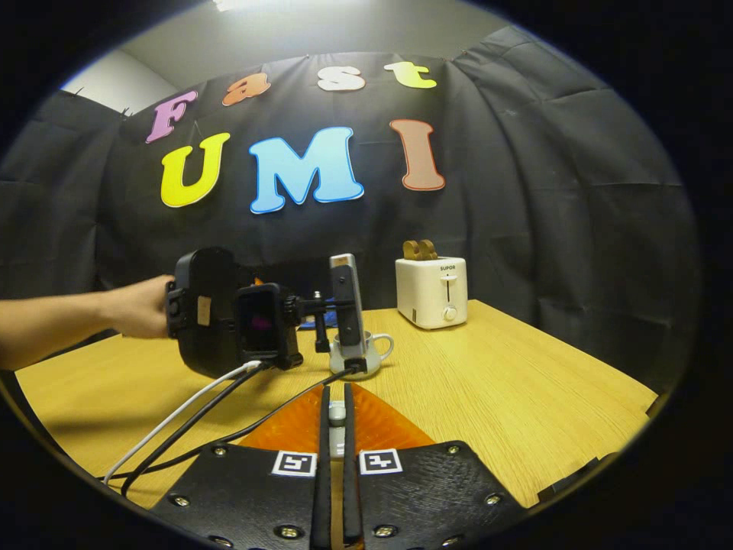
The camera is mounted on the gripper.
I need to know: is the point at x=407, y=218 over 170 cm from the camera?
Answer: No.
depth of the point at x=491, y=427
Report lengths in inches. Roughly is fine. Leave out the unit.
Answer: 7
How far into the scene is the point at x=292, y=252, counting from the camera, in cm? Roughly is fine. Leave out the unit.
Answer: 70
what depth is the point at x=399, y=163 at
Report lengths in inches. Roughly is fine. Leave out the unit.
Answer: 28
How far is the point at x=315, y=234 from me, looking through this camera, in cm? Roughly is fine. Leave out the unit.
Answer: 70
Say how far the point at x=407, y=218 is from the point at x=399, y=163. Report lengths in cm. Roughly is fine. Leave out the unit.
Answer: 21
